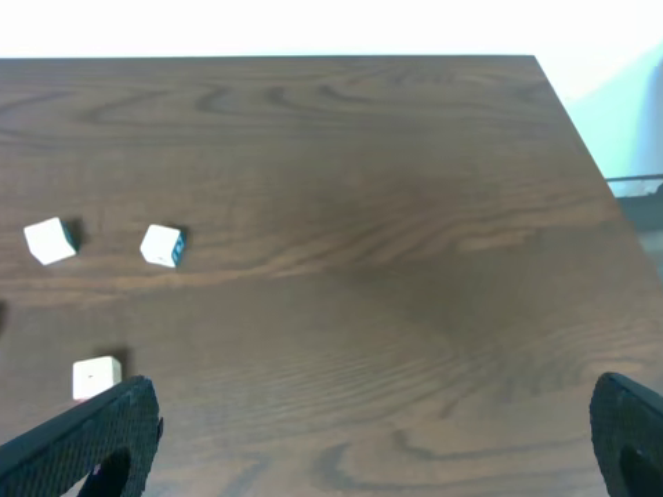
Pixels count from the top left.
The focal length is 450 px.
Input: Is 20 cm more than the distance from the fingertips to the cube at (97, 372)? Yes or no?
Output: No.
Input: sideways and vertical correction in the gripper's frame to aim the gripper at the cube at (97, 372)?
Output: Left: 23.5 cm; down: 18.8 cm.
